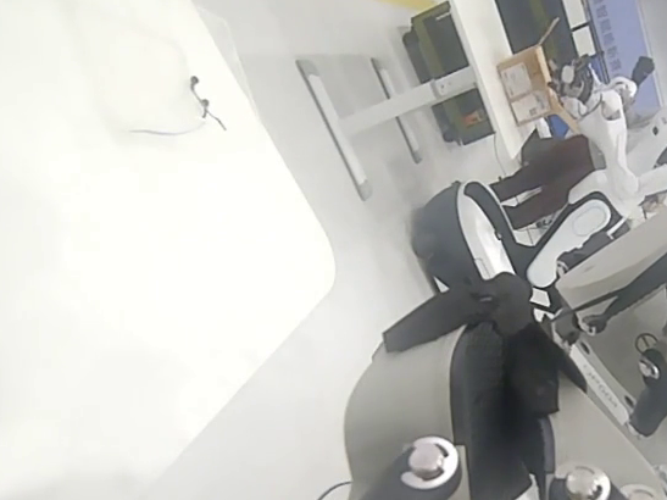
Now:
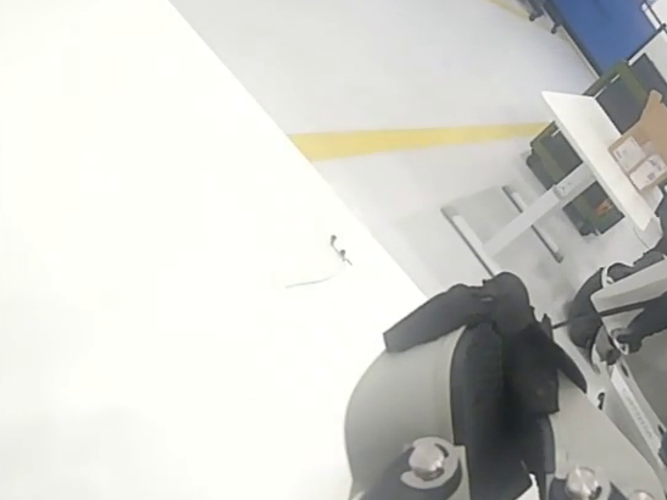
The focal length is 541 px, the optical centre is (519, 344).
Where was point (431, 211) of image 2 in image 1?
[285, 59]
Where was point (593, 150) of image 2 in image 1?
[481, 56]
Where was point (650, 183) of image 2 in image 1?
[530, 117]
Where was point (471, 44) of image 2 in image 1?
out of view
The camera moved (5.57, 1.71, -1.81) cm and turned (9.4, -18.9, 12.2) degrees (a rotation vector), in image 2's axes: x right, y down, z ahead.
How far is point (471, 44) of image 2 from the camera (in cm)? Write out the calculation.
Match in image 1: out of view, so can't triangulate
Depth ≈ 358.5 cm
